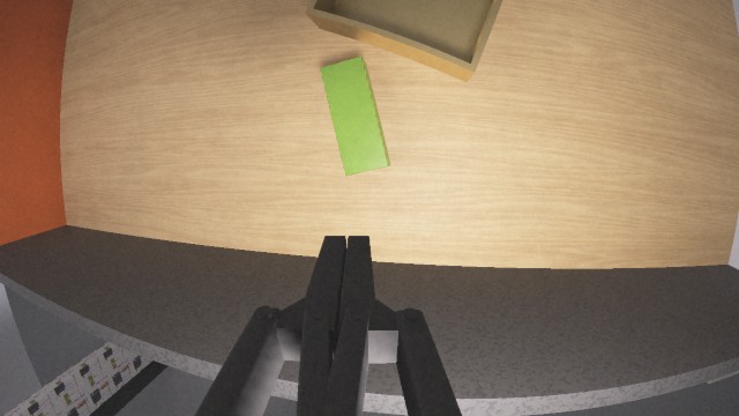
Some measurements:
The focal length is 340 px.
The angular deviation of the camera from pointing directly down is 13 deg.
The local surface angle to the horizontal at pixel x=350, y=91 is 0 deg.
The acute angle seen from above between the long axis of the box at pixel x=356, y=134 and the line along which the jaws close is 77 deg.
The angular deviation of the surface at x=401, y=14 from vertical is 90 deg.
